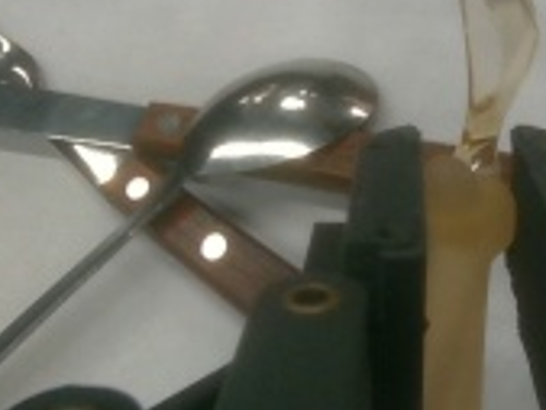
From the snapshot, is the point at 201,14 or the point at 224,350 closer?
the point at 224,350

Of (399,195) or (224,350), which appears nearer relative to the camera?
(399,195)

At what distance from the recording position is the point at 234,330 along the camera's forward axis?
0.166 m

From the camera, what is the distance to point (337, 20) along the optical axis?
0.632 ft

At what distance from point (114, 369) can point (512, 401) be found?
88 millimetres

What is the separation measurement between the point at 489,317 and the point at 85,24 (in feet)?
0.485

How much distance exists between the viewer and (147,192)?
6.92 inches

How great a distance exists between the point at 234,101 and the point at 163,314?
0.053 m

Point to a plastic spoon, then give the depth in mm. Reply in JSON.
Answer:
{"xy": [483, 40], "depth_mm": 93}

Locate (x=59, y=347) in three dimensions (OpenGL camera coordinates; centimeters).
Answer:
(-4.8, -3.2, -17.8)

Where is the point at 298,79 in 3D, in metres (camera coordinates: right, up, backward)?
(0.007, 0.032, -0.176)

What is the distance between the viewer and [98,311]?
179 millimetres

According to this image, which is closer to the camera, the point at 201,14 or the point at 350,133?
the point at 350,133

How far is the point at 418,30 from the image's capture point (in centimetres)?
18.3

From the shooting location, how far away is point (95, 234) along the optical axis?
0.615 ft

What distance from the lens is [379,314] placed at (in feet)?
0.228

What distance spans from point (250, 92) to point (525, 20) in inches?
3.65

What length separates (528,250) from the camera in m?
0.081
